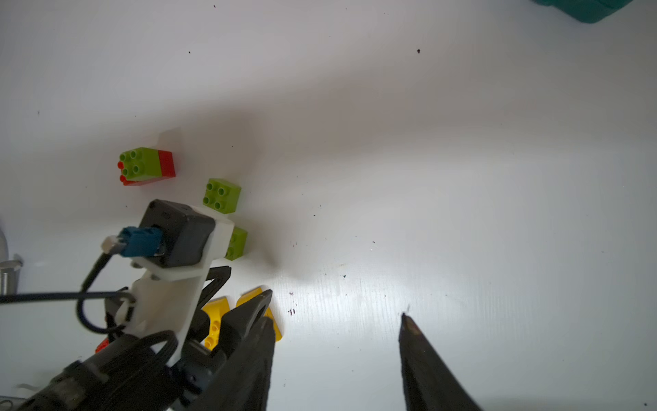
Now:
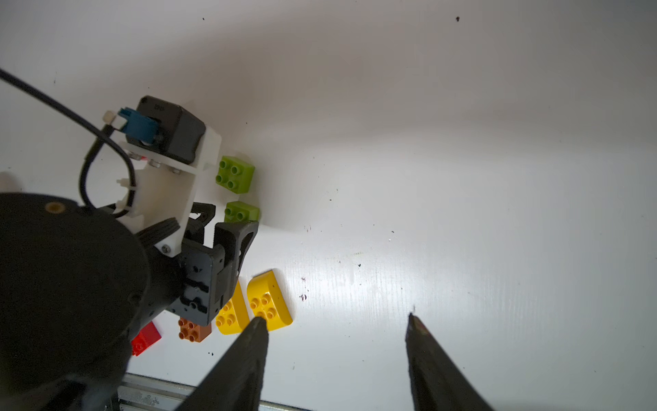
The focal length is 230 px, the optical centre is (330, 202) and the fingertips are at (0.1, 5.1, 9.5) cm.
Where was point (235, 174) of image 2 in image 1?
[222, 195]
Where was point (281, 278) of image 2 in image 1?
[269, 294]
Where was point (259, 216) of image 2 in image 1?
[246, 236]
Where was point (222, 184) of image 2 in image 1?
[209, 205]
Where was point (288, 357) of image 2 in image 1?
[279, 373]
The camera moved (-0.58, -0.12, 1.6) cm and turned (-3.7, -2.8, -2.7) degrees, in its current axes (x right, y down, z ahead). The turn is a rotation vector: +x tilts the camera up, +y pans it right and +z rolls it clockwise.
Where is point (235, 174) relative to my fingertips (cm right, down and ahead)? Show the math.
Same point in image 1: (222, 195)
Lens distortion: small
Without the rotation = (222, 195) rotated by (3.7, 2.8, 2.7) degrees = (236, 176)
Shift in y = 176 - 174 = 2 px, too small to triangulate
Estimated depth ~ 25.3 cm
Right of the camera ~ -10.5 cm
Down from the camera ~ -2.9 cm
From the fingertips = (right, down, depth) - fingertips = (-10.5, -2.9, 25.3) - (0.1, 5.1, 9.5) = (-10.6, -8.0, 15.8) cm
Between the fingers? no
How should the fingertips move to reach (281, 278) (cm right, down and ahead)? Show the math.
Same point in image 1: (269, 294)
Lens distortion: small
Without the rotation = (269, 294) rotated by (3.7, 2.8, 2.7) degrees = (278, 274)
Shift in y = 274 - 278 = -4 px, too small to triangulate
Estimated depth ~ 27.3 cm
Right of the camera ~ -5.9 cm
Down from the camera ~ 8.3 cm
From the fingertips = (right, down, depth) - fingertips = (-5.9, 8.3, 27.3) - (0.1, 5.1, 9.5) = (-6.0, 3.2, 17.8) cm
Between the fingers? no
